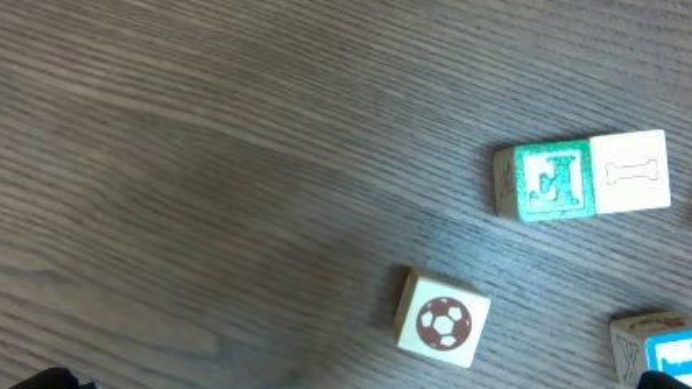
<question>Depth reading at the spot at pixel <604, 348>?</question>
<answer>I'd say 24.0 centimeters.</answer>
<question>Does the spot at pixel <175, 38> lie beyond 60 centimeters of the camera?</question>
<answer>no</answer>
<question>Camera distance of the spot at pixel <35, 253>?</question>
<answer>I'd say 24.3 centimeters.</answer>
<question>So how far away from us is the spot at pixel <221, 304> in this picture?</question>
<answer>Close to 24.2 centimeters.</answer>
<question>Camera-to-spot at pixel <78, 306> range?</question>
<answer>The spot at pixel <78, 306> sits about 24.2 centimeters away.</answer>
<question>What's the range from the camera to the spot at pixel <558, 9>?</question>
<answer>Its depth is about 24.2 centimeters.</answer>
